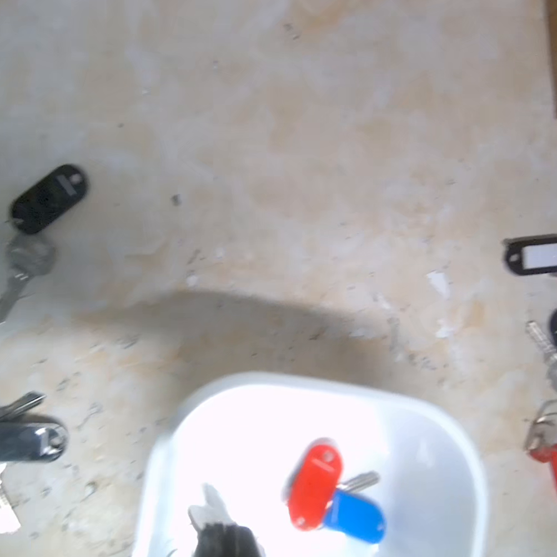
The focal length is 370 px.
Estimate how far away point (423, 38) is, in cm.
24.3
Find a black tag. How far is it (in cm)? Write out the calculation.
Position in the image: (61, 189)
Edges: (14, 225), (83, 173)
Size in the image = sqrt((83 - 14)**2 + (225 - 173)**2) = 86 px
Actual size ~ 4.8 cm
Distance from the camera = focal length * actual size / size in the image = 370 * 4.8 / 86 = 20.7 cm
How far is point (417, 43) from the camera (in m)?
0.243
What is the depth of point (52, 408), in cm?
21.6
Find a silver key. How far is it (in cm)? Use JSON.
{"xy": [32, 251], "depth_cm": 21.5}
